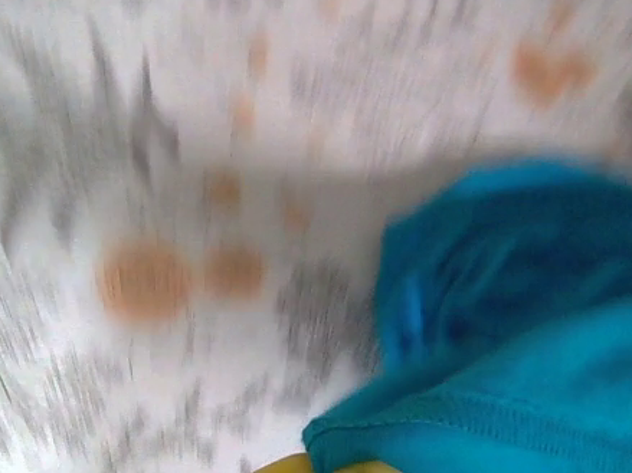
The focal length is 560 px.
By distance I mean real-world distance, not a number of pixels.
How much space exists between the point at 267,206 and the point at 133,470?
5.27 inches

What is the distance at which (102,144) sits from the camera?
9.96 inches

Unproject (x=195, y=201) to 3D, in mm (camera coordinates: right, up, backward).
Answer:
(-56, 16, -264)

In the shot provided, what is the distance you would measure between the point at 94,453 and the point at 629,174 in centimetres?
38.1

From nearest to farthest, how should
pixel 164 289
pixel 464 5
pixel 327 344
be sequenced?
pixel 164 289 → pixel 327 344 → pixel 464 5

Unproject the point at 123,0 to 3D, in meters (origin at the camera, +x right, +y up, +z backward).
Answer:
(-0.092, 0.112, -0.274)

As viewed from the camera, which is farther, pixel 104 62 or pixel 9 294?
pixel 104 62

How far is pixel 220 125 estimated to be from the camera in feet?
0.914

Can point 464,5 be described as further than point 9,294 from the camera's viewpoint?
Yes

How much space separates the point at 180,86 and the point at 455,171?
16.2cm

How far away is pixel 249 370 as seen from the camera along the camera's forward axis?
0.254m

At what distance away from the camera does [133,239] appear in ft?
0.814

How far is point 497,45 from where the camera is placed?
1.219 ft

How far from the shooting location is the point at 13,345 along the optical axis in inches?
8.60

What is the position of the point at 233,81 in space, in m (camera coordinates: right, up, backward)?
(-0.041, 0.078, -0.287)

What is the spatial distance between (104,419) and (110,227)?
81 millimetres

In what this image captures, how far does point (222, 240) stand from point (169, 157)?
1.80 inches

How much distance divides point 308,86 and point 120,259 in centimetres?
13.5

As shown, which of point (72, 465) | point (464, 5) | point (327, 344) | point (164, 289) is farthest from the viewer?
point (464, 5)

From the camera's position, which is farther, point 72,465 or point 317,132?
point 317,132

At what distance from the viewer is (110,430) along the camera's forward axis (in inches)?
8.83

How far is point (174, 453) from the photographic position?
232 mm

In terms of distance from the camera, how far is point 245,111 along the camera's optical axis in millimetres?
286
